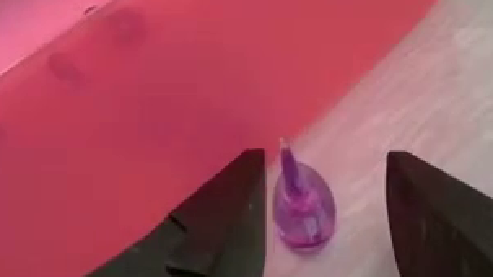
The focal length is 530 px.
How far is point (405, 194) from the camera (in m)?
0.092
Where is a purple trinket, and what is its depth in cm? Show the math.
Position in the image: (301, 211)
Opposite edges: (305, 163), (305, 253)
Apparent size = 253 - 163 = 90 px
True size: about 2.2 cm
Distance from the camera = focal length * true size / apparent size = 530 * 2.2 / 90 = 13.0 cm
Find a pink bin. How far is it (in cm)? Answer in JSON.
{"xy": [129, 28], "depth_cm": 8.5}
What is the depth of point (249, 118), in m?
0.120
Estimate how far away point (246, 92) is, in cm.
11.4
